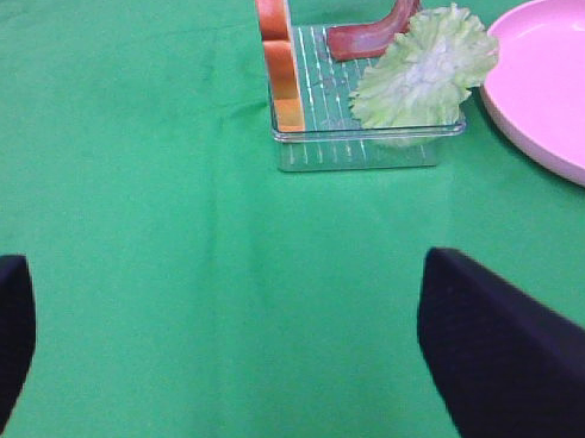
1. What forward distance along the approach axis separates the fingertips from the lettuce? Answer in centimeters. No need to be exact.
33 cm
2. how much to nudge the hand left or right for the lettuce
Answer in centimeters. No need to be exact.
right by 15 cm
